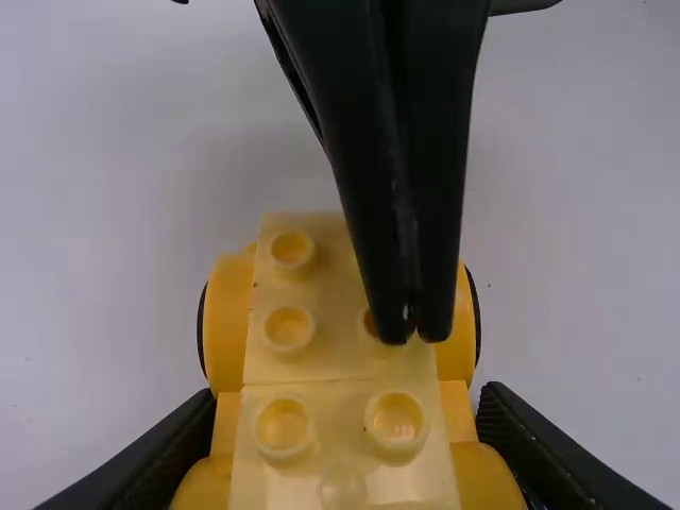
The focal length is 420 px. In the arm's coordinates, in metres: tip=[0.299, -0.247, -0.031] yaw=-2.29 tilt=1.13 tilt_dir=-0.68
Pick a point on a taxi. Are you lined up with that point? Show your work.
Taxi: at (268, 367)
Going straight down, the gripper lands at: (351, 409)
Offset right in the image ≈ -0.011 m
Offset up in the image ≈ -0.002 m
Image right, in the arm's axes = (cos(yaw), sin(yaw)) = (cos(-2.29), sin(-2.29)) = (-0.659, -0.752)
Image up, in the arm's axes = (-sin(yaw), cos(yaw)) = (0.752, -0.659)
Move = offset right × image right + offset up × image up = -0.011 × (-0.659, -0.752) + (-0.002) × (0.752, -0.659) = (0.006, 0.010) m
New position = tip + move = (0.299, -0.247) + (0.006, 0.010) = (0.305, -0.237) m
Length of the move = √(0.006² + 0.010²) = 0.012 m
Lined up (within 0.02 m)? 0.012 < 0.02, so yes
